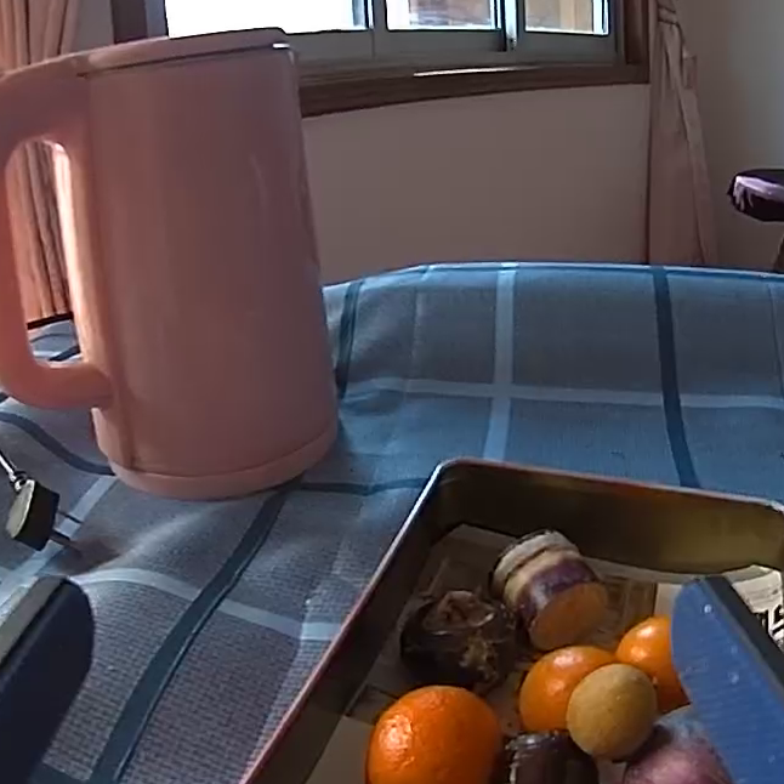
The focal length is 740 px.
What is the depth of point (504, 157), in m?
1.744
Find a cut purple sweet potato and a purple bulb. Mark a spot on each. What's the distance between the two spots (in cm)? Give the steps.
Cut purple sweet potato: at (550, 583), depth ~ 25.5 cm
Purple bulb: at (685, 783), depth ~ 16.4 cm
Offset across the image ~ 3.9 cm
Depth offset = 25.5 - 16.4 = 9.1 cm
Straight-line distance = sqrt(offset across the image**2 + depth offset**2) = sqrt(3.9**2 + 9.1**2) = 9.9 cm
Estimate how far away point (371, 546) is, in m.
0.330
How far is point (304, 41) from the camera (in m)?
1.296
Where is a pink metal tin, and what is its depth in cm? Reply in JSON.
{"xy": [592, 504], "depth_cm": 29.7}
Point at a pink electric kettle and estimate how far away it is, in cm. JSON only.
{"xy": [182, 273], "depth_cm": 33.5}
